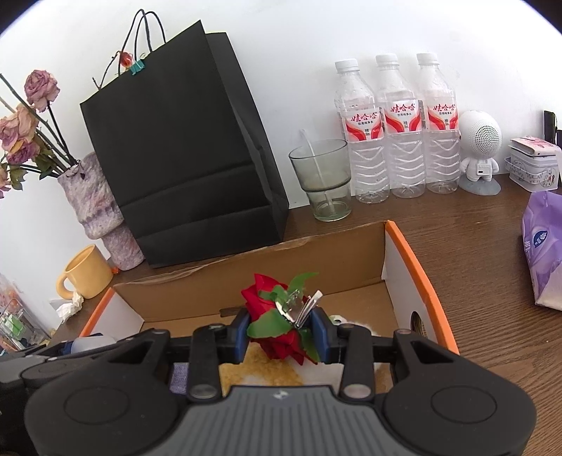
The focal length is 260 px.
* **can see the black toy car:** no
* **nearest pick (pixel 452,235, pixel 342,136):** pixel 452,235
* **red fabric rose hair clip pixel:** 278,315
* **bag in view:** yes
